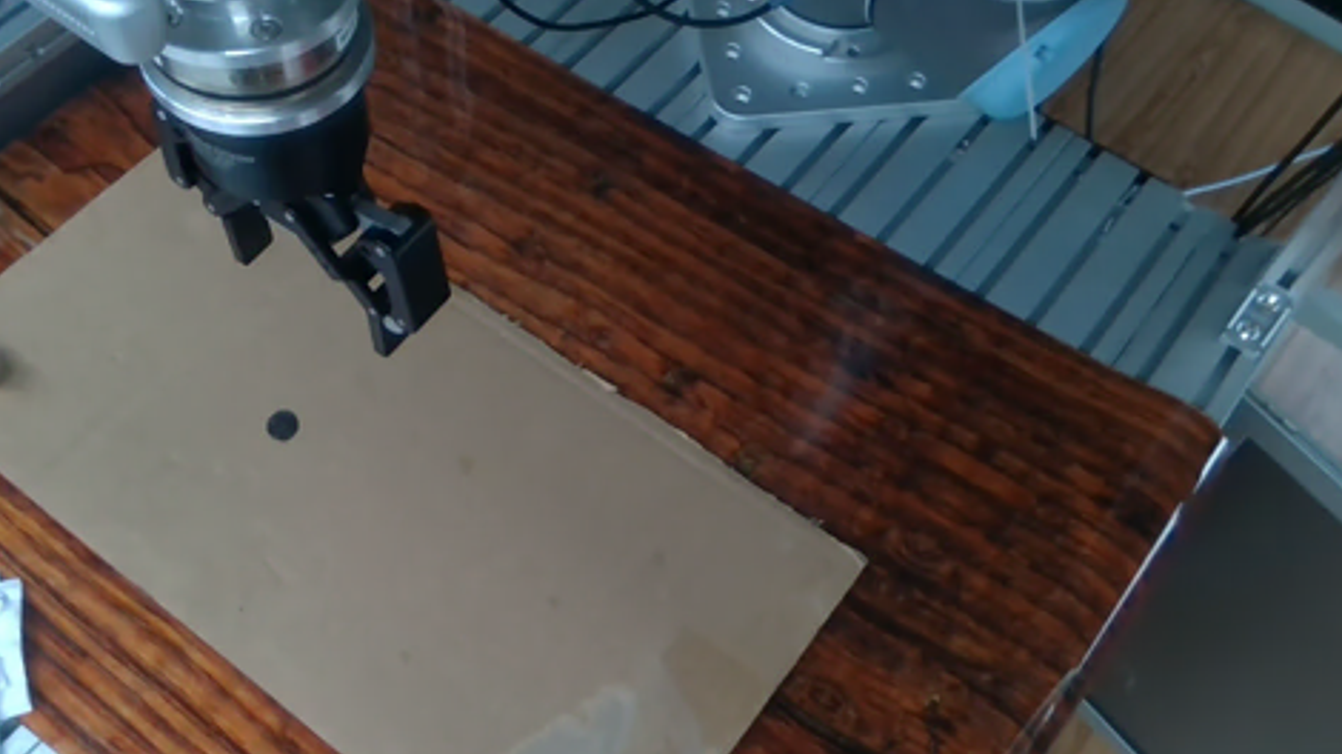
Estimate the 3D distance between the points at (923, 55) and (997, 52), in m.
0.064
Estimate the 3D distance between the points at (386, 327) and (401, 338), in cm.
0.9
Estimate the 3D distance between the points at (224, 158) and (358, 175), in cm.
5.7
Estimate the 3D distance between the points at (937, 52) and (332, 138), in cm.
53.5
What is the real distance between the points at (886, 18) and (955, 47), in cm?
6.1
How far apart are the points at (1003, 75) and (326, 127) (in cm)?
53.3
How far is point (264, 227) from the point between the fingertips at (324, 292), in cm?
4.5
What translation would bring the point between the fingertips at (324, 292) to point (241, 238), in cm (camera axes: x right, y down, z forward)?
-3.9, -2.6, -0.5
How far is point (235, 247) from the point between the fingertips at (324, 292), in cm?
4.8
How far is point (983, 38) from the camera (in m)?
0.864
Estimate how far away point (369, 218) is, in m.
0.545
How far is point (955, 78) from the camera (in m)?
0.904
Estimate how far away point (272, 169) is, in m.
0.515
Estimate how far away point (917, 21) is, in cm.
90.0
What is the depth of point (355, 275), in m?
0.576
